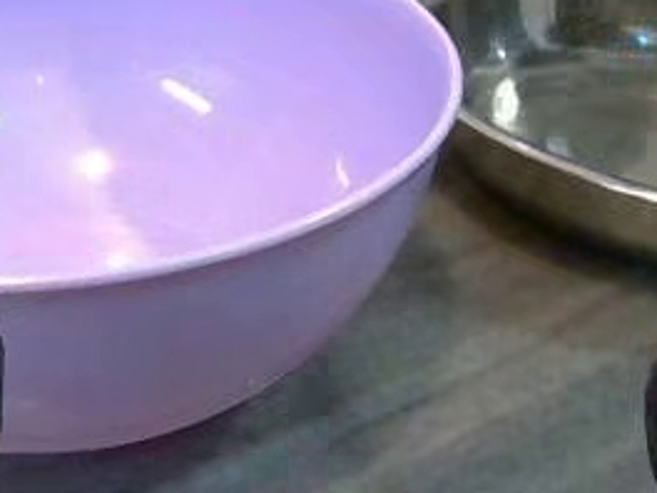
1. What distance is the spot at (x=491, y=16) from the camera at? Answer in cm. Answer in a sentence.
Relative to the camera, the spot at (x=491, y=16) sits at a depth of 29.8 centimeters.
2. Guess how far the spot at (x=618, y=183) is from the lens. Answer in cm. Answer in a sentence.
The distance between the lens and the spot at (x=618, y=183) is 21.4 centimeters.
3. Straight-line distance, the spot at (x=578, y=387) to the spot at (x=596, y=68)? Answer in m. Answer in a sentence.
The direct distance between the spot at (x=578, y=387) and the spot at (x=596, y=68) works out to 0.132 meters.
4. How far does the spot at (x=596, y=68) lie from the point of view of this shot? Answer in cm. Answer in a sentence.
The spot at (x=596, y=68) has a depth from the camera of 30.1 centimeters.
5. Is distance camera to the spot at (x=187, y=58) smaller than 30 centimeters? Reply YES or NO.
YES
